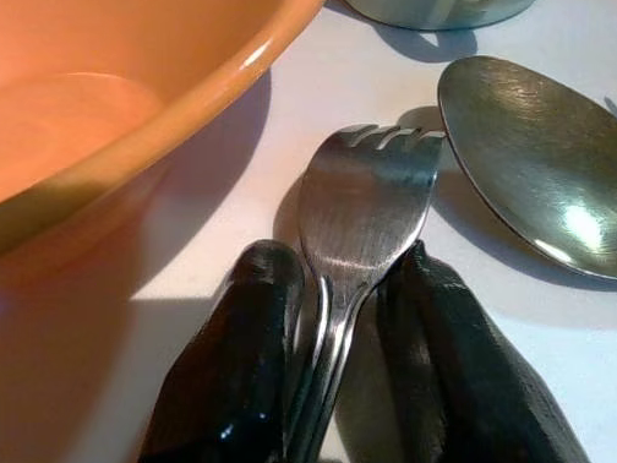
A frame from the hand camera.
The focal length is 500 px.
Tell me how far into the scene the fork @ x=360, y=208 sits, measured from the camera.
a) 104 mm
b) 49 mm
a
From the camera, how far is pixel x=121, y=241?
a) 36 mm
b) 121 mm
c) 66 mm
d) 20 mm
b
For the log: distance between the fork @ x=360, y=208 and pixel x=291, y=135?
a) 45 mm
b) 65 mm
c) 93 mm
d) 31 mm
a
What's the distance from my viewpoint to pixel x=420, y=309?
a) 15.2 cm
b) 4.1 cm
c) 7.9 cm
c
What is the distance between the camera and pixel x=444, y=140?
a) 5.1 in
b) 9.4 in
a
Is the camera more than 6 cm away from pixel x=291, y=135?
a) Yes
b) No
a
